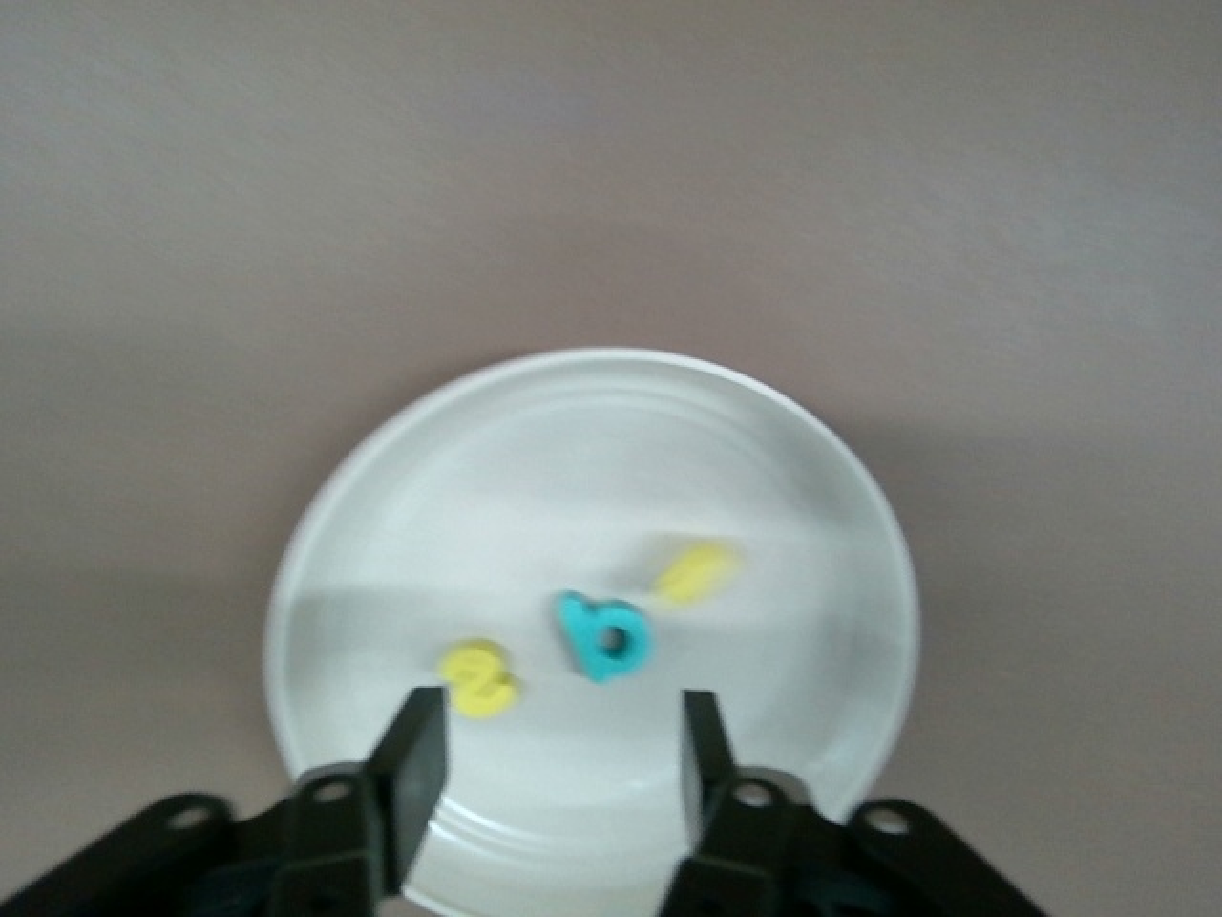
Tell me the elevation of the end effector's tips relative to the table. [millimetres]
86 mm

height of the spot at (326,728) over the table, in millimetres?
17 mm

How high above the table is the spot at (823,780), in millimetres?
18 mm

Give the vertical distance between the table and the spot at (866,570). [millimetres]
18 mm

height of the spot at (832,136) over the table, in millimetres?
0 mm

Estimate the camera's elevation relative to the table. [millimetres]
233 mm

